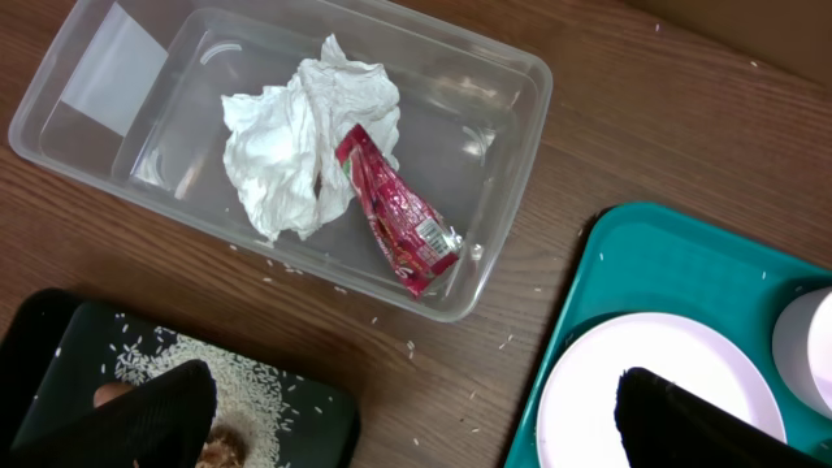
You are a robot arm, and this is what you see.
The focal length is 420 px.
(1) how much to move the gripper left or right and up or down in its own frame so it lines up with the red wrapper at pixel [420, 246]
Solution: right: 0.2 centimetres, then down: 8.7 centimetres
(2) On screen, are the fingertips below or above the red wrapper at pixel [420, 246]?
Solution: below
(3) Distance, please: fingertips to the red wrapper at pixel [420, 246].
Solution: ~24.9 centimetres
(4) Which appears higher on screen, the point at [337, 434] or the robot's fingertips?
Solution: the robot's fingertips
